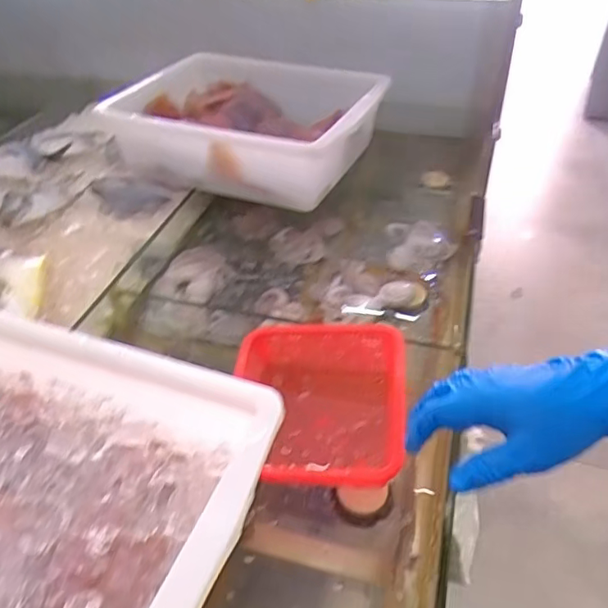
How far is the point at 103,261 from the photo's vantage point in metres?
0.824

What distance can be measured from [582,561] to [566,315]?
0.847 meters

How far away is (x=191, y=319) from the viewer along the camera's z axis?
30.63 inches

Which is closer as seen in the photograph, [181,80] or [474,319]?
[181,80]

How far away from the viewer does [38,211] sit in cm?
94.1

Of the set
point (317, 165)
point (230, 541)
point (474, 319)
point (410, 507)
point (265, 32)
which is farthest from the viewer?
point (474, 319)

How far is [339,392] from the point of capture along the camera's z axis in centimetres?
72.3

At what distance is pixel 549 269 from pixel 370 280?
1305 mm

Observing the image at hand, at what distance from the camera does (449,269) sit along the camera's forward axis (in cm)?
90.2

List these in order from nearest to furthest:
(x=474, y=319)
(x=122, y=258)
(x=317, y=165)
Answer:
(x=317, y=165) → (x=122, y=258) → (x=474, y=319)

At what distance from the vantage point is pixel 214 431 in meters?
0.507

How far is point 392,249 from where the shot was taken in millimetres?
896

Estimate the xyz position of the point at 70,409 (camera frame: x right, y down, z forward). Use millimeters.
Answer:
(-224, 101, 528)

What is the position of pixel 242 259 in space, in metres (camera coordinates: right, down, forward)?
(-0.099, -0.072, 0.887)

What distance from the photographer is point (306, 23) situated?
1065mm

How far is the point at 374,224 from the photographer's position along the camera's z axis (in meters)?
0.975

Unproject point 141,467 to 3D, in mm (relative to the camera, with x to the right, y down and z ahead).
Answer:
(-147, 148, 498)

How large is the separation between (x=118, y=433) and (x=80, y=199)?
556mm

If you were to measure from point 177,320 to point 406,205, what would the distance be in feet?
1.496

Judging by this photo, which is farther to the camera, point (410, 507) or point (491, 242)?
point (491, 242)

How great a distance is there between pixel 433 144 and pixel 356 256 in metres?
0.395

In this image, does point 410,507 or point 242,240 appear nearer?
point 410,507

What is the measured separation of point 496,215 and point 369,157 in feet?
3.800
